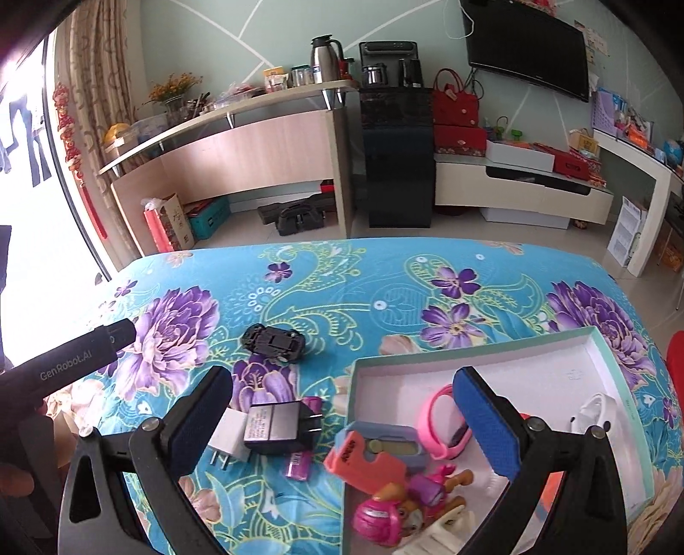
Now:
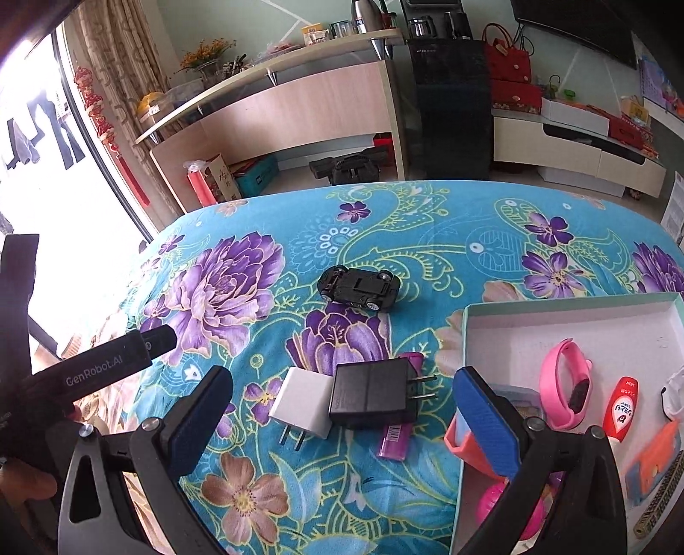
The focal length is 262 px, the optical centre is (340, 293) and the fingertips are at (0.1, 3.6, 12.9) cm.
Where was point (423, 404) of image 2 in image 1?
[321, 437]
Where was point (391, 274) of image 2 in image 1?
[298, 332]
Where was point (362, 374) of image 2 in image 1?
[267, 412]
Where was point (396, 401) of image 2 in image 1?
[290, 433]
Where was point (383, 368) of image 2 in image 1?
[282, 408]
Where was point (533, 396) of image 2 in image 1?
[409, 433]
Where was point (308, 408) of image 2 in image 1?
[230, 437]
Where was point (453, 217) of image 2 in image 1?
[364, 276]
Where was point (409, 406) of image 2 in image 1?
[302, 437]
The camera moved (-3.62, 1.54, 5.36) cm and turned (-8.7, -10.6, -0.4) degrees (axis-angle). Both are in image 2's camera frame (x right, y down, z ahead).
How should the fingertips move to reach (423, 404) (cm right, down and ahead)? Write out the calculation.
Same point in image 1: (321, 437)
Lens distortion: too large to triangulate
Depth by eye ≈ 16.6 cm
Right of the camera ≈ 5.8 cm
Down from the camera ≈ 7.8 cm
From the fingertips = (right, down, depth) - fingertips = (5.8, 7.8, 16.6) - (0.1, 3.6, 12.9) = (5.7, 4.2, 3.7) cm
Would the fingertips close on that exact spot? no
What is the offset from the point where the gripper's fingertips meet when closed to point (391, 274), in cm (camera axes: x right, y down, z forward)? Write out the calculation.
Same point in image 1: (298, 332)
Lens distortion: small
With the camera's turn undone = (298, 332) rotated by (8.7, 10.6, 0.4) degrees = (347, 291)
Disparity in x = 347 - 391 = -44 px
Pixels from centre = 347 - 340 = 7 px
Depth = (focal length × move right - pixels from centre × move ahead) / disparity = (262 × (-3.62) - 7 × 5.36) / (-44) = (-948.44 - 37.52) / (-44) = -985.96 / (-44) = 22.4 cm
Right of the camera = (x - centre x) × depth / focal length = (391 - 340) × 22.4 / 262 = 4.4 cm
Down from the camera = (y - centre y) × depth / focal length = (274 - 293) × 22.4 / 262 = -1.6 cm
From the fingertips = (right, down, depth) - fingertips = (4.4, -1.6, 22.4) - (0.1, 3.6, 12.9) = (4.3, -5.2, 9.5) cm
Would the fingertips close on that exact spot? no
